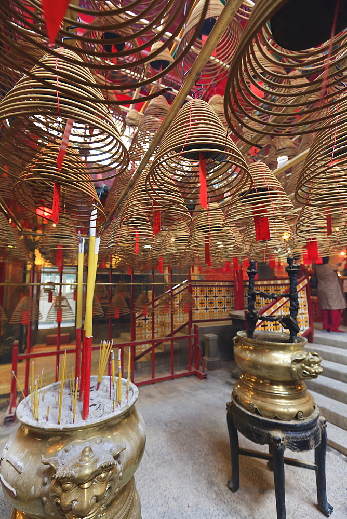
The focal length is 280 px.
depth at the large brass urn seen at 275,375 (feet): 6
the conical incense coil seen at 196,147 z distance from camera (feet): 4
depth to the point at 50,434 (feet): 4
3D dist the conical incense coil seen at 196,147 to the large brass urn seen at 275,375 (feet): 5
